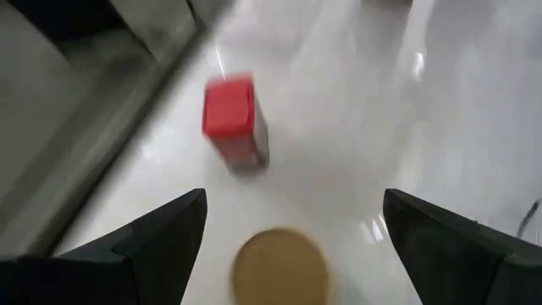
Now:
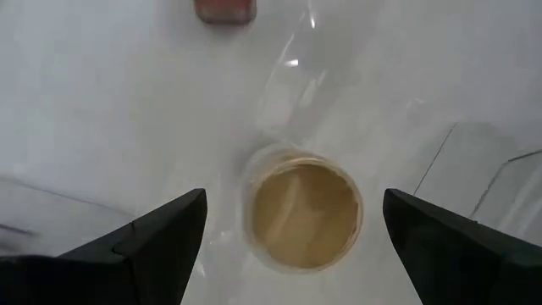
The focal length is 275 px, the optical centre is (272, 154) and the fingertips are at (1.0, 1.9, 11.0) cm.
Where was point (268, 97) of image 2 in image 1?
[285, 220]
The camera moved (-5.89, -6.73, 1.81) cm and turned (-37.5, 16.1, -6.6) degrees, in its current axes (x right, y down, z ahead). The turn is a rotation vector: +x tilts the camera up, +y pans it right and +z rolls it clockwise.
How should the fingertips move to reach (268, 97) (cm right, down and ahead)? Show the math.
In image 1: (285, 220)
Lens distortion: small
Corrected for the turn = (285, 220) rotated by (37.5, -16.1, 6.6) degrees = (205, 26)
Disparity in y = 26 - 97 = -71 px
Pixels from centre = 26 - 154 = -128 px
Depth = (focal length * move down - pixels from centre * move ahead) / disparity = (275 * (-6.73) - (-128) * 1.81) / (-71) = (-1850.75 - (-231.68)) / (-71) = -1619.07 / (-71) = 22.8 cm
Right of the camera = (x - centre x) * depth / focal length = (268 - 272) * 22.8 / 275 = -0.3 cm
Down from the camera = (y - centre y) * depth / focal length = (97 - 154) * 22.8 / 275 = -4.7 cm
Offset = (right, down, depth) - fingertips = (-0.3, -4.7, 22.8) - (1.0, 1.9, 11.0) = (-1.3, -6.6, 11.8) cm
Between the fingers? no
